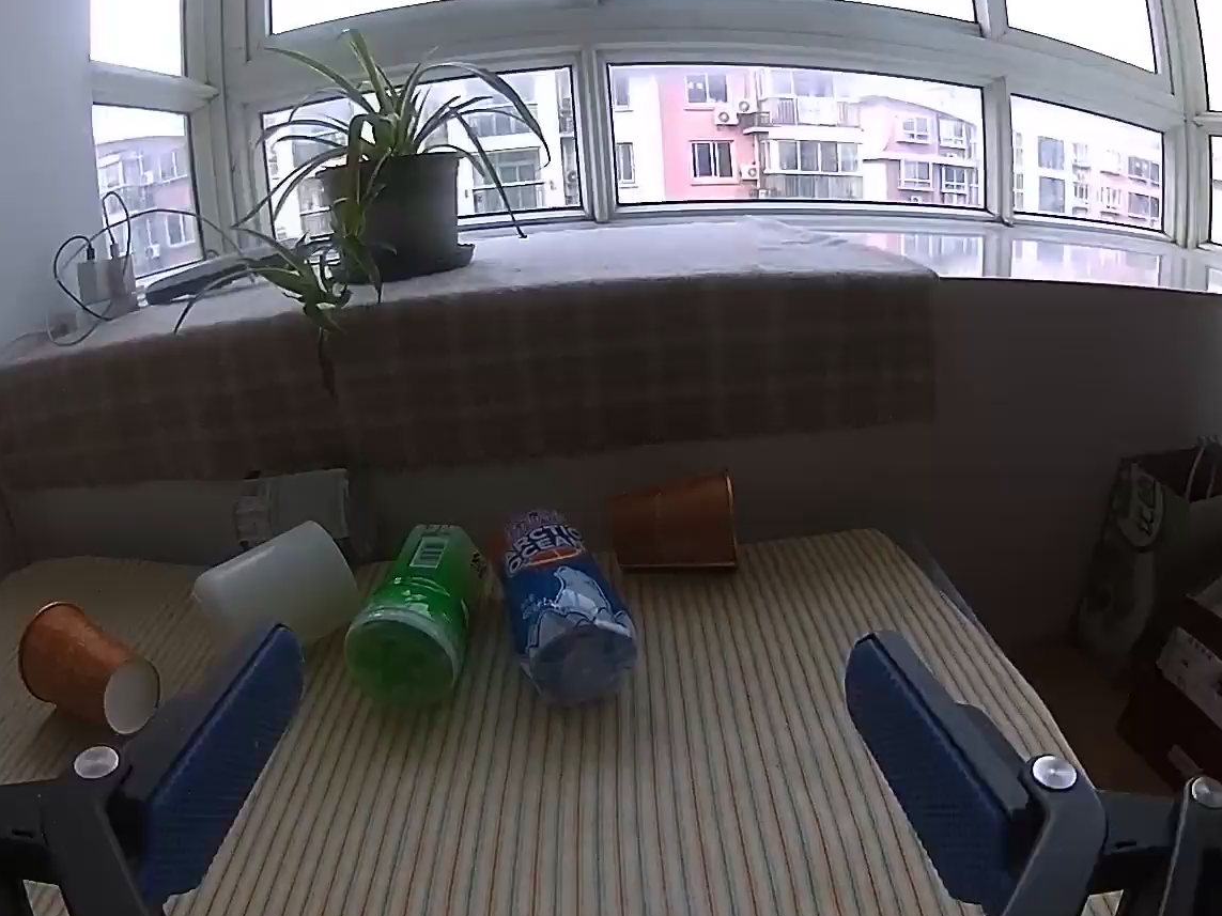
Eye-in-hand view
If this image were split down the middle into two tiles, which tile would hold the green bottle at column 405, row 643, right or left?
Left.
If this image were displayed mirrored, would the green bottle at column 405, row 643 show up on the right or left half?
Right.
